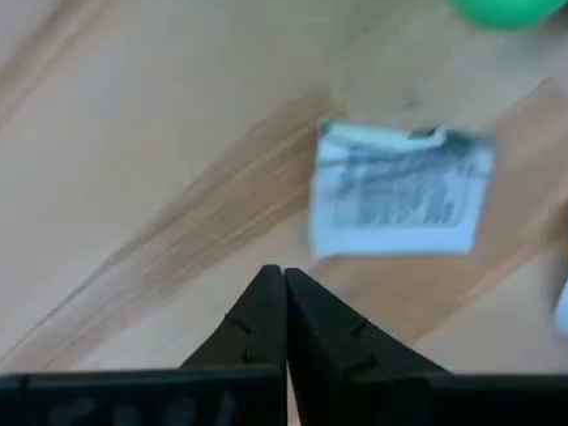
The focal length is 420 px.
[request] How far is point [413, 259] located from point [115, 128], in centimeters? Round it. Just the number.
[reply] 10
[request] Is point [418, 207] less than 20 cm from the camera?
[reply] yep
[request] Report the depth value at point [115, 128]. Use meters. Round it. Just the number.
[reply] 0.11
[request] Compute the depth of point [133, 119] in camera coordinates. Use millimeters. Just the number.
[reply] 113
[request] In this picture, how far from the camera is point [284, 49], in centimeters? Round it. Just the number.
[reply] 11
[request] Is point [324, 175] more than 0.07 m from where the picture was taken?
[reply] yep
